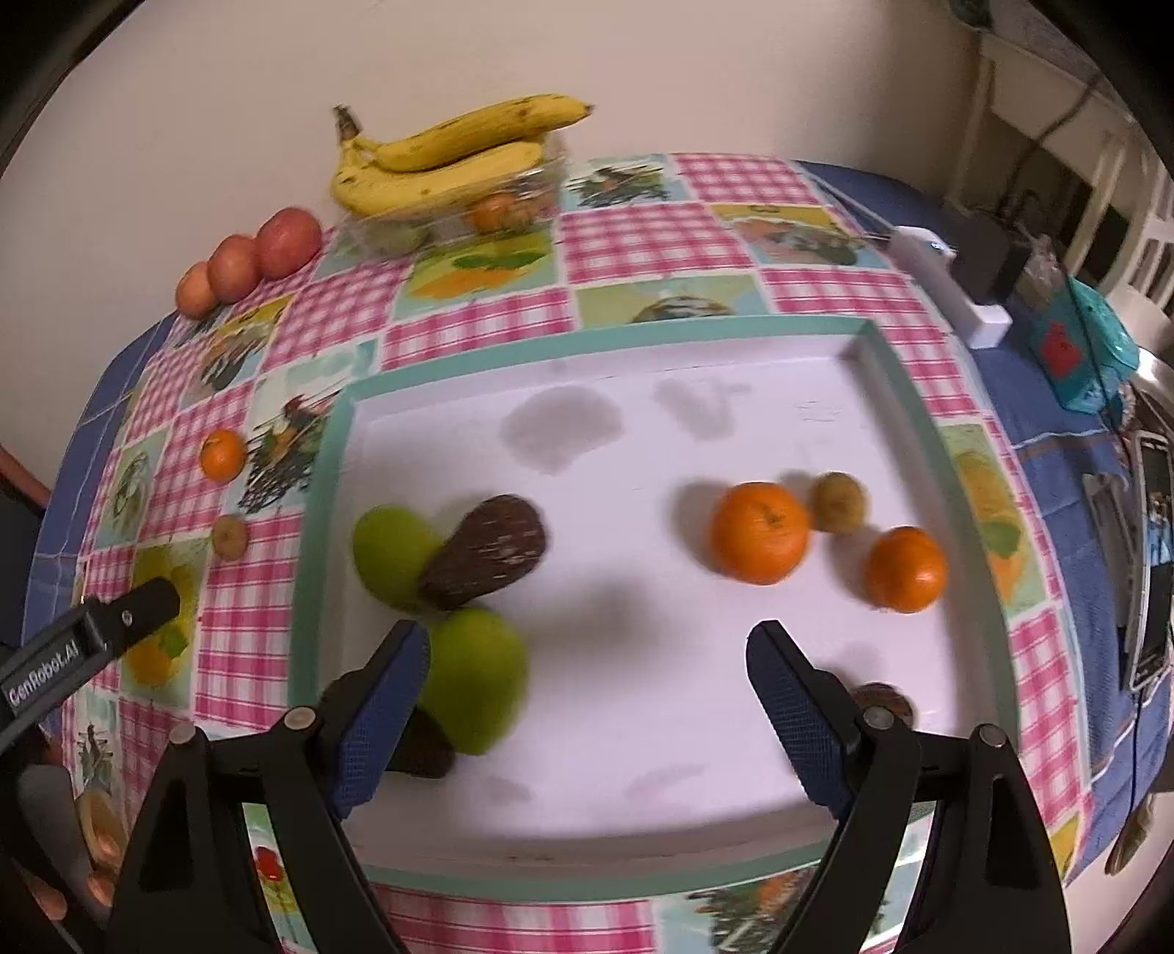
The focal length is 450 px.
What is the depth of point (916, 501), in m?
0.175
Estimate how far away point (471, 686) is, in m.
0.136
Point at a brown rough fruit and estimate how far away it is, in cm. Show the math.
Position in the image: (499, 541)
Edges: (420, 594), (538, 515)
Apparent size = √((538 - 420)² + (594 - 515)²) = 142 px
True size ≈ 5.2 cm
Distance = focal length × true size / apparent size = 450 × 5.2 / 142 = 16.5 cm
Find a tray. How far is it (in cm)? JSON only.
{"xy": [642, 776], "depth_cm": 14.5}
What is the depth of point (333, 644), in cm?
17.5
